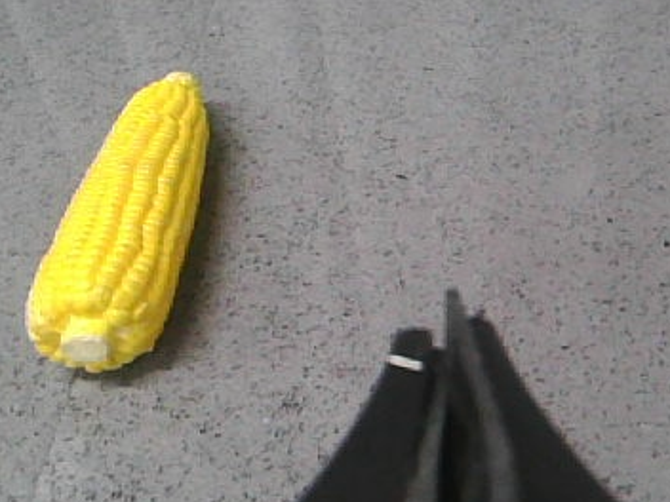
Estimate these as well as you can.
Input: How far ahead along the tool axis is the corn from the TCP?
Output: 19.4 cm forward.
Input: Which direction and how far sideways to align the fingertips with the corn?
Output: Estimate: 12.1 cm left.
